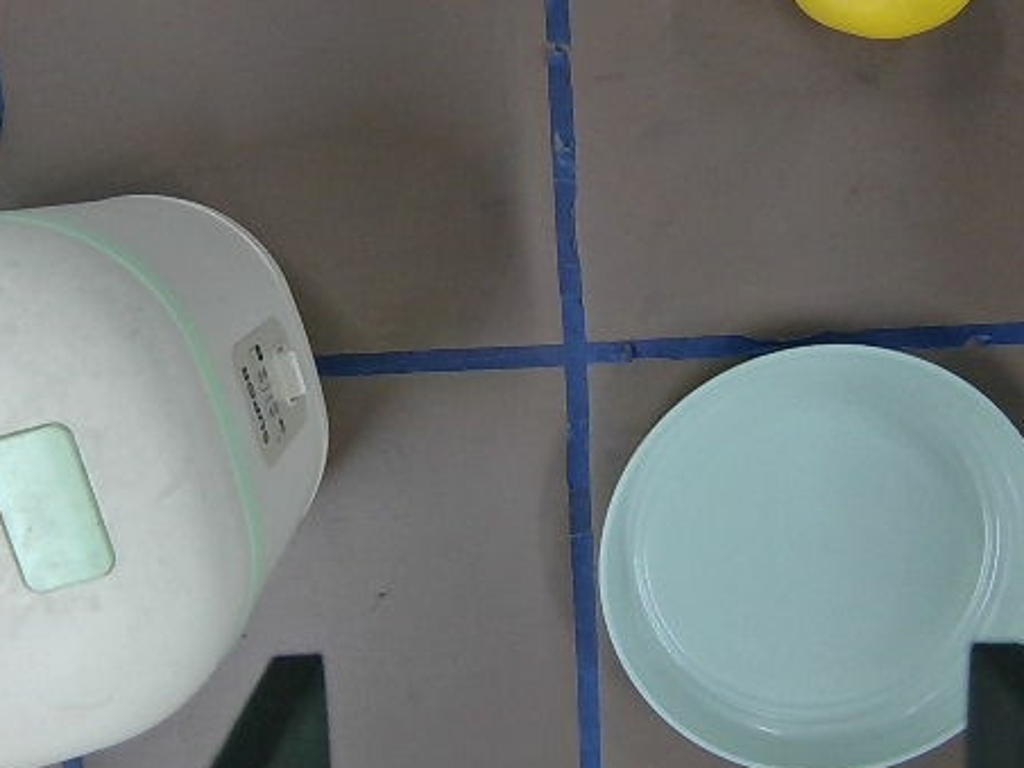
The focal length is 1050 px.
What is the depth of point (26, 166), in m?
0.459
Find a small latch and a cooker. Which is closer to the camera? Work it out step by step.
Small latch: at (288, 377), depth ≈ 39.2 cm
Cooker: at (39, 540), depth ≈ 28.7 cm
Comparison: 28.7 < 39.2
Closer to the camera: cooker
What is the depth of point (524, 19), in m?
0.449
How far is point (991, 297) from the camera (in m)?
0.468
